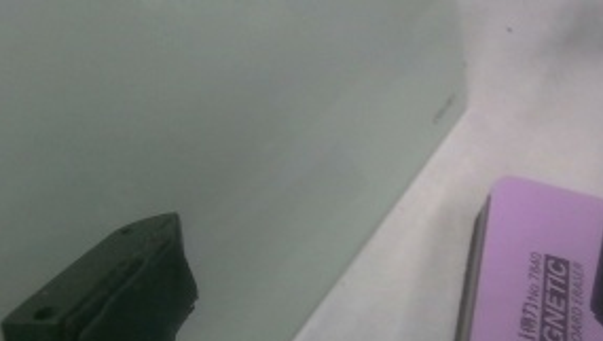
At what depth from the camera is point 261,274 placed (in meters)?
0.143

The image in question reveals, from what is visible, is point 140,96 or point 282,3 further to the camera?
point 282,3

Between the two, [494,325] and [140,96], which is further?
[494,325]

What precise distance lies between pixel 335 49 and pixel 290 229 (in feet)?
0.192

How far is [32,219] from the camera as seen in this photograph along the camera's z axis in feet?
0.301

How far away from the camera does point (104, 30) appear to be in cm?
9.5

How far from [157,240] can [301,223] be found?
75 millimetres

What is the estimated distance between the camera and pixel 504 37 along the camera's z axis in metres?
0.268

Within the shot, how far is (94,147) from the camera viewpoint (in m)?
0.098

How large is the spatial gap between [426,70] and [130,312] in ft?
0.520

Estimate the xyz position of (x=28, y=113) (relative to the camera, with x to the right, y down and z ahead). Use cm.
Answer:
(-4.9, -1.0, 8.8)

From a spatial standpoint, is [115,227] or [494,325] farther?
[494,325]

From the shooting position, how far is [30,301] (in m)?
0.065

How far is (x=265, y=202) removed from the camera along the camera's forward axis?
138 mm

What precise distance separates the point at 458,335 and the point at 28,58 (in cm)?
14.5

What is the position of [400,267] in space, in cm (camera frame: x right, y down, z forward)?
(4.0, 3.9, 17.9)

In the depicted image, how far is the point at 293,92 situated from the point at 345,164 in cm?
3.9

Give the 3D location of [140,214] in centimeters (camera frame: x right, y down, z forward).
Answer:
(-3.6, 1.0, 10.8)

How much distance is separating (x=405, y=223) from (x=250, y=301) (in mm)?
79

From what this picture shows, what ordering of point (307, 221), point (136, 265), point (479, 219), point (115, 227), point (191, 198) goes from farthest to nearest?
1. point (479, 219)
2. point (307, 221)
3. point (191, 198)
4. point (115, 227)
5. point (136, 265)

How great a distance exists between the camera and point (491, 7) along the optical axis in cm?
28.6

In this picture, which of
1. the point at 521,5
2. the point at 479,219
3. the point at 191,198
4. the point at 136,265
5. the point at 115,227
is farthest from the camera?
the point at 521,5

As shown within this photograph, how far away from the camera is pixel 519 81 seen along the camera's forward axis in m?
0.245
